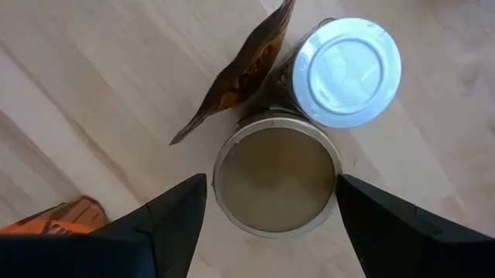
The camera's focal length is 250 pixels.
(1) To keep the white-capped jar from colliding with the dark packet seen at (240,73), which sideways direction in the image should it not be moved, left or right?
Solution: left
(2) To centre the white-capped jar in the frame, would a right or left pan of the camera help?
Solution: right
